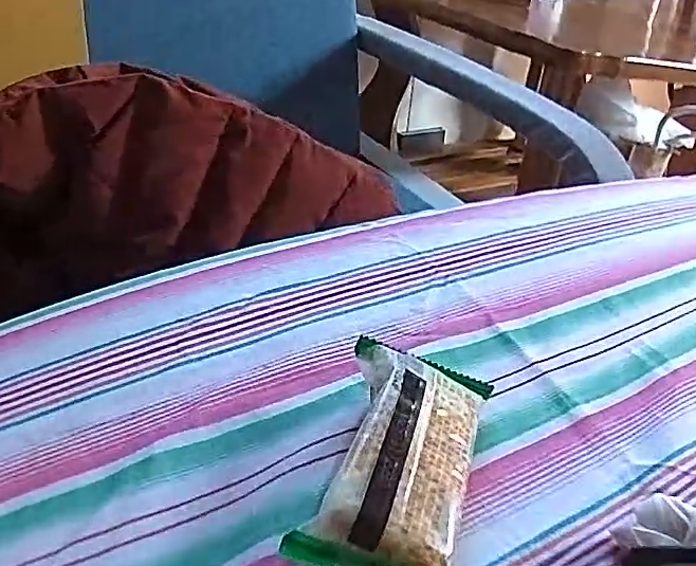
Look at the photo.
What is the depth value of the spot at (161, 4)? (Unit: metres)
About 0.752 m.
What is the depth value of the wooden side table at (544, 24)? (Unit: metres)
About 0.967 m.
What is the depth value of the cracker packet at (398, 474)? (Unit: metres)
About 0.210 m.
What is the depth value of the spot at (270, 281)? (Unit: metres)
About 0.348 m.
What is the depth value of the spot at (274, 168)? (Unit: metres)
About 0.493 m.
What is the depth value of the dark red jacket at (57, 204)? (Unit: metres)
About 0.454 m.
